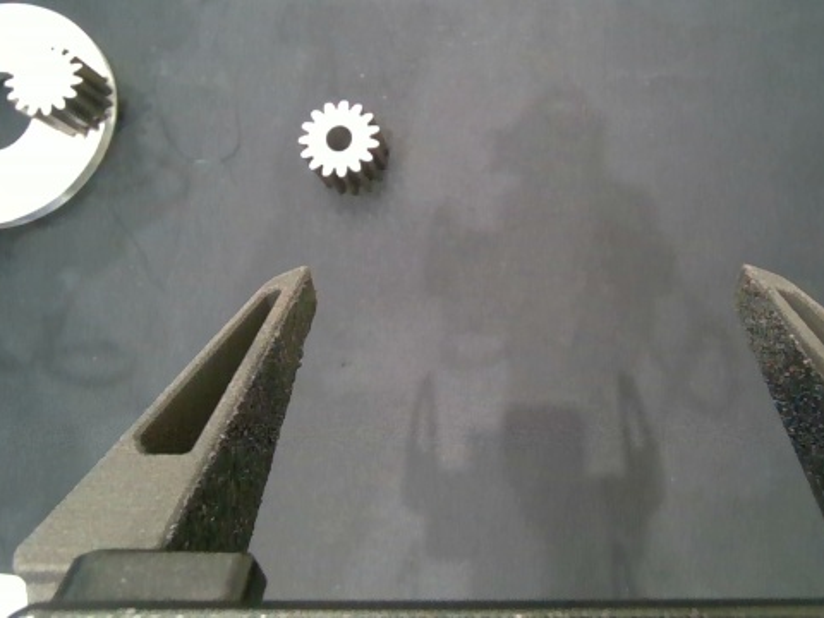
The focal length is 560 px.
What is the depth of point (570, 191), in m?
0.304
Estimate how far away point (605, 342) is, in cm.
29.0
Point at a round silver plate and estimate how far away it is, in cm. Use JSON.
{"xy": [36, 172], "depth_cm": 31.6}
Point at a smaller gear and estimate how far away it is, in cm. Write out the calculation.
Location: (345, 145)
Endpoints: (312, 112), (378, 178)
Apparent size = sqrt((378 - 312)^2 + (178 - 112)^2) = 93 px
Physical size ≈ 4.7 cm
Depth = focal length * physical size / apparent size = 560 * 4.7 / 93 = 28.3 cm
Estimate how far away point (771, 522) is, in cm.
27.2
